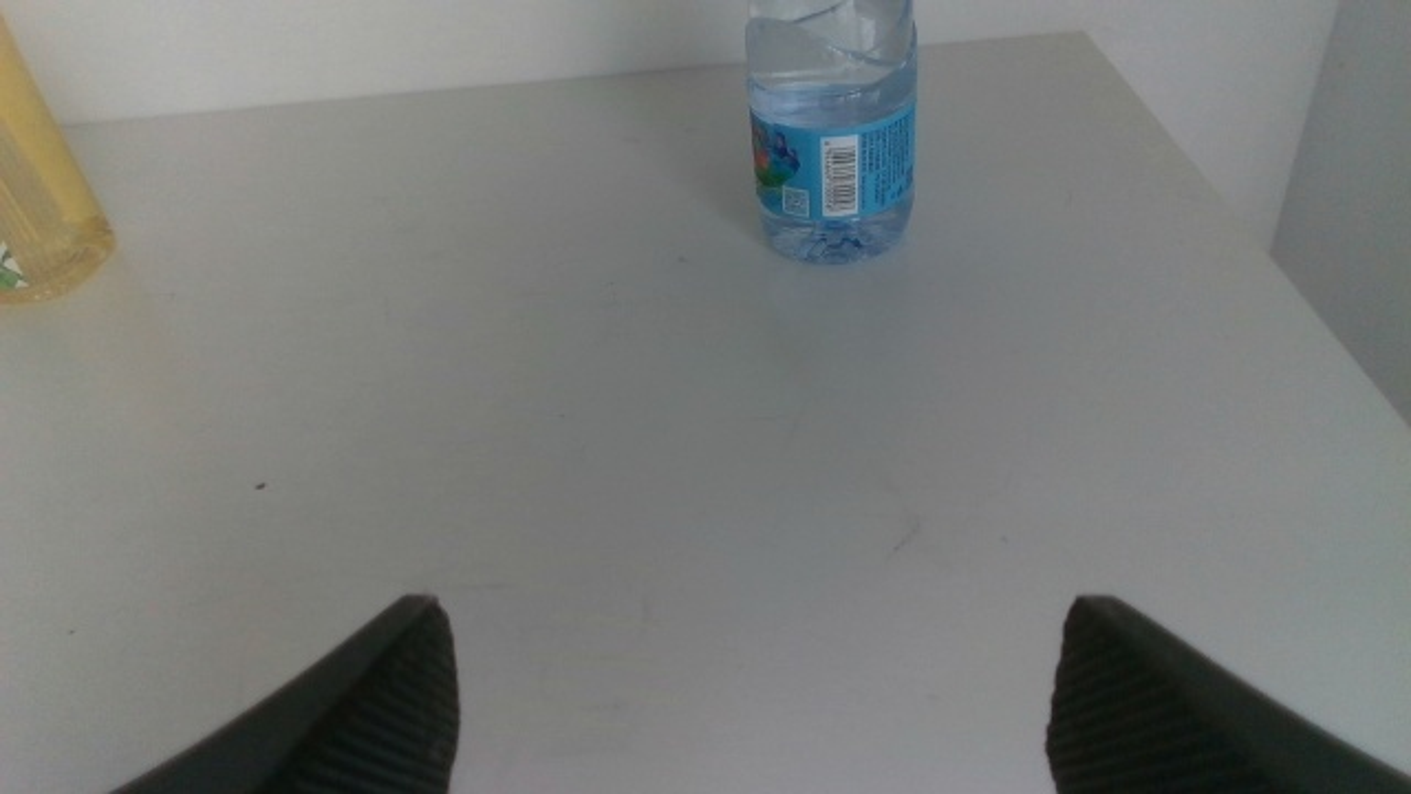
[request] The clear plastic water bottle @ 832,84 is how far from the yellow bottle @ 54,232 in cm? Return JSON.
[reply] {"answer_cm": 35.8}
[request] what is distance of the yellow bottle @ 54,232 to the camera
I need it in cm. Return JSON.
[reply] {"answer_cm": 45.6}
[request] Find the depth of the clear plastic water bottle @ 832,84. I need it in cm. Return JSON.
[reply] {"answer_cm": 36.2}
